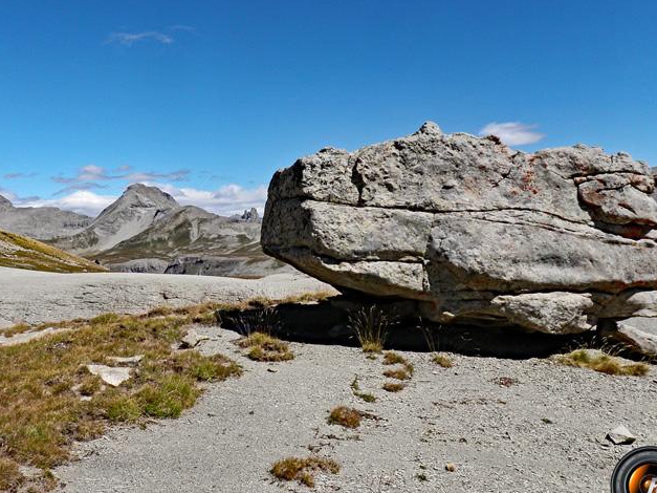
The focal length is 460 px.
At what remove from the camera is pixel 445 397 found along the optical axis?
1365cm

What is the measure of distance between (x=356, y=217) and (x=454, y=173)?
4242mm

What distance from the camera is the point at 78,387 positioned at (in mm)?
12773

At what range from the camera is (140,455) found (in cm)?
974

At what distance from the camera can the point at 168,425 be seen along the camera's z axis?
1127 cm

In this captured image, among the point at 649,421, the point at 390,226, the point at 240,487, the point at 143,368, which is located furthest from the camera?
the point at 390,226

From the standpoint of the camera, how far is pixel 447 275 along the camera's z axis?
17615mm

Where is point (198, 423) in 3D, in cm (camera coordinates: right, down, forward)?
(-324, 437, 1144)

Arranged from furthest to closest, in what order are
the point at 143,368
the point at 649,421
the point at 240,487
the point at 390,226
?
the point at 390,226 → the point at 143,368 → the point at 649,421 → the point at 240,487

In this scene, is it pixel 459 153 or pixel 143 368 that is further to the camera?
pixel 459 153

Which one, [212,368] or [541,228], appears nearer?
[212,368]

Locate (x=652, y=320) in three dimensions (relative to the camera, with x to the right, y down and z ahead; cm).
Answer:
(1960, 444, 2977)

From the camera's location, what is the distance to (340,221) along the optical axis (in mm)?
17674

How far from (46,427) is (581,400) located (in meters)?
13.7

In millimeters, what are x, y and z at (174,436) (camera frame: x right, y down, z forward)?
(-3596, 4413, 10702)

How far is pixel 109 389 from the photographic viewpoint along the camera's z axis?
1273 centimetres

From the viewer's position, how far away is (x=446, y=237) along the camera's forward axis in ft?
57.4

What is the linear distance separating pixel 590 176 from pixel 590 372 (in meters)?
7.79

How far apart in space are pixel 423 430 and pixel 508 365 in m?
6.53

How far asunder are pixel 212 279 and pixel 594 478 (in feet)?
94.4

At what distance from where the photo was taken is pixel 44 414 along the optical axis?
10.7 meters

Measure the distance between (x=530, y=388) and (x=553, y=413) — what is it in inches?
71.8

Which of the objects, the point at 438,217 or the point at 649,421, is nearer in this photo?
the point at 649,421
